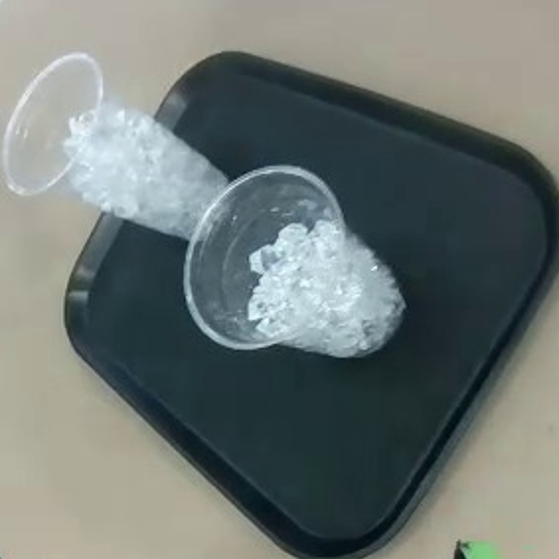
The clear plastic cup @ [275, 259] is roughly 8 cm across.
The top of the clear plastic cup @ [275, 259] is 11 cm above the table.
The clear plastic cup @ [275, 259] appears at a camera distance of 37 cm.
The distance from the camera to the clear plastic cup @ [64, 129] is 43 cm.
